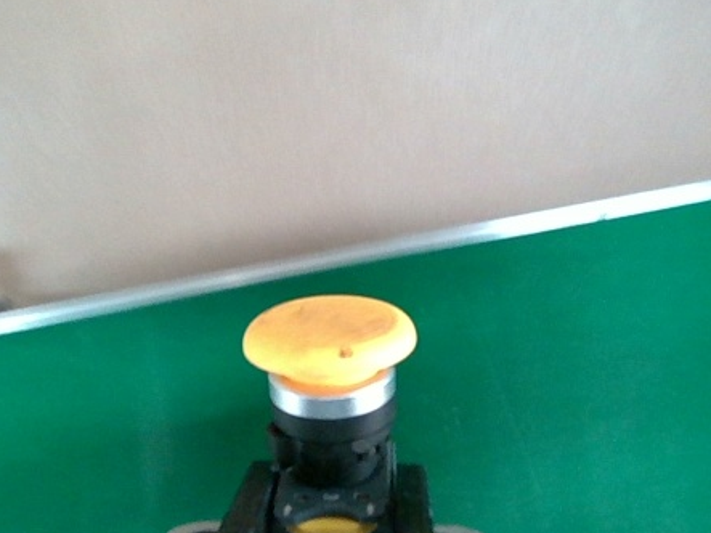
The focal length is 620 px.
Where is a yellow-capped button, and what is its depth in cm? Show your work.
Pixel: (329, 342)
Opposite edges: (243, 342), (414, 342)
Size in pixels = 414 - 243 = 171 px
True size ≈ 3.8 cm
Distance from the camera = focal length × true size / size in pixels = 620 × 3.8 / 171 = 13.8 cm
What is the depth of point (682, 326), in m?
0.205
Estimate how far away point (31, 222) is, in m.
0.280
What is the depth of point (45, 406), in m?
0.220
